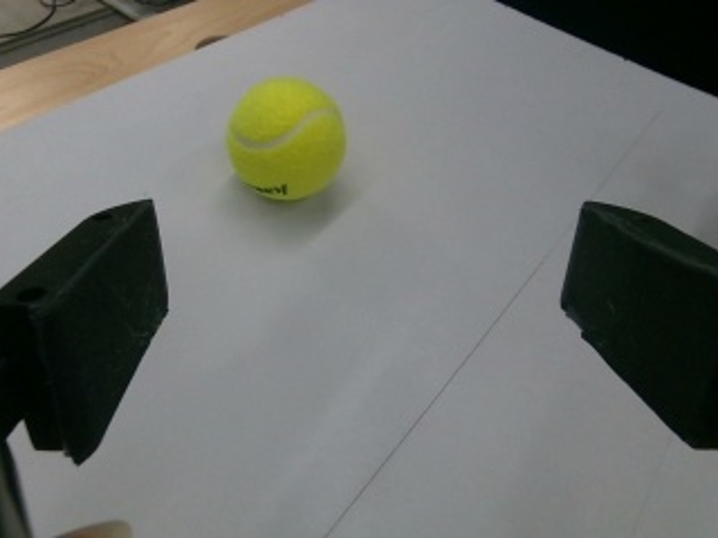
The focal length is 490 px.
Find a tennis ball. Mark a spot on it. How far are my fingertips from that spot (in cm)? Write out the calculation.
Where the fingertips would meet: at (355, 247), depth ≈ 10.8 cm
Tennis ball: at (286, 140), depth ≈ 24.1 cm
Ahead = object depth - fingertip depth = 24.1 - 10.8 = 13.3 cm
Right of the fingertips ≈ -2.9 cm
Down from the fingertips ≈ -5.9 cm
Distance = sqrt(ahead^2 + right^2 + down^2) = sqrt(13.3^2 + (-2.9)^2 + (-5.9)^2) = 14.8 cm
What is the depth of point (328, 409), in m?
0.21
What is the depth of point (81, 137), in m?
0.31
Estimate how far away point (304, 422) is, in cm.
20.8
